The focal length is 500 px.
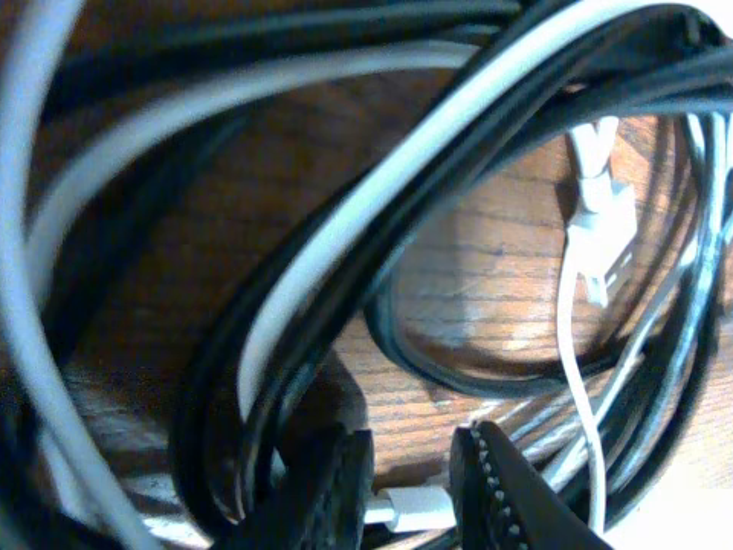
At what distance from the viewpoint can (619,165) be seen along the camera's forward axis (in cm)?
9.9

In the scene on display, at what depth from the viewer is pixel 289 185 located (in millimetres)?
70

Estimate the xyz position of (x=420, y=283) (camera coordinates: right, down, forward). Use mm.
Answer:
(10, 2, 89)

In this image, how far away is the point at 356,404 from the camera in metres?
0.094

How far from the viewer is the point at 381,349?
3.49 inches

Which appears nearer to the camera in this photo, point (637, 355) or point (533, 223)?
point (533, 223)

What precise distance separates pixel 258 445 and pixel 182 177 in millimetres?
43

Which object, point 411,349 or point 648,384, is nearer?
point 411,349

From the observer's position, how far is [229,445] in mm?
85

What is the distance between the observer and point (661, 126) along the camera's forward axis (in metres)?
0.102

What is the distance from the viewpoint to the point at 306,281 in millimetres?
73

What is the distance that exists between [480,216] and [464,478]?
4.6 cm

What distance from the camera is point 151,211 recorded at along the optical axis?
63 millimetres

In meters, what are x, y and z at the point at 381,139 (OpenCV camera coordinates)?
(0.002, -0.020, 0.073)

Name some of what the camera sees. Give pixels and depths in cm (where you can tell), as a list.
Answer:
- white plug (411,509): 10.5 cm
- white cable (358,205)

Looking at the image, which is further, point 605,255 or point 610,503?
point 610,503

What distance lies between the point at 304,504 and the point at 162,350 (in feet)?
0.096

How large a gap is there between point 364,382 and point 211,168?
1.87 inches
